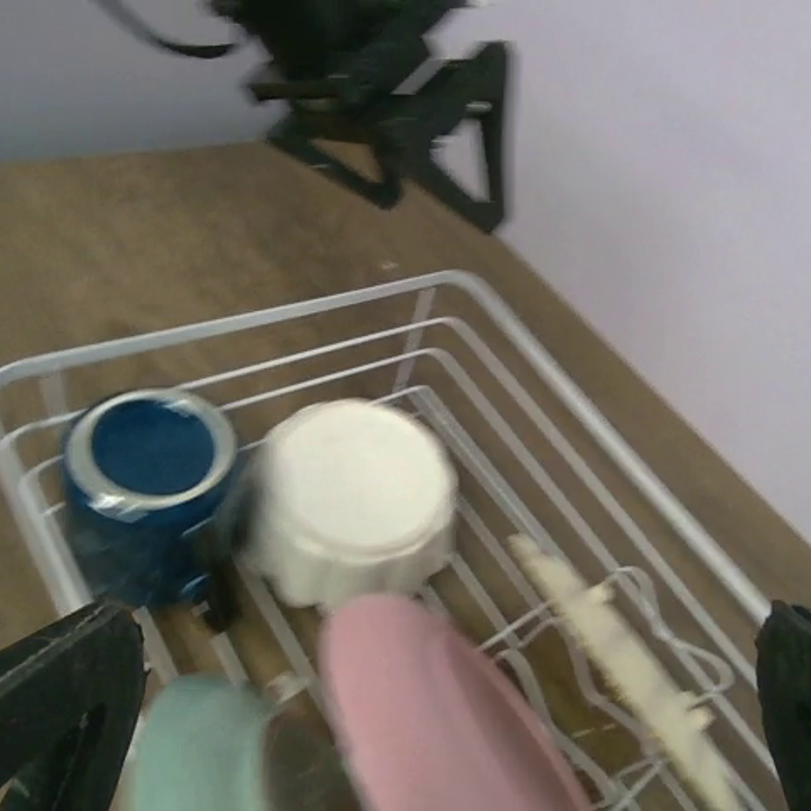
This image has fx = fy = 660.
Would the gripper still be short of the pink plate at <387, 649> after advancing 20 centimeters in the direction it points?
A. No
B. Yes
A
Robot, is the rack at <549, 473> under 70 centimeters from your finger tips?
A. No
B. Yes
B
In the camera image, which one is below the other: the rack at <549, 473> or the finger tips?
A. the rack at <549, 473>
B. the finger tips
B
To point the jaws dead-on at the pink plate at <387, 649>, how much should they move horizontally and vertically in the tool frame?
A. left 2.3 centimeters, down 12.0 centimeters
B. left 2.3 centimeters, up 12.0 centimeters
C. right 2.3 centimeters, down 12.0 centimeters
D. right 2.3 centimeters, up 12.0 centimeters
A
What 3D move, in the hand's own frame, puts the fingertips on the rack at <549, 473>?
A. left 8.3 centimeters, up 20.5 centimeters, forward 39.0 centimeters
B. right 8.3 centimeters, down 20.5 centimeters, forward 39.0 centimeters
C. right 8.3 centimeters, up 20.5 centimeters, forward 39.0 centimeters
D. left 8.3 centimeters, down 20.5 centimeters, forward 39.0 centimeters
B
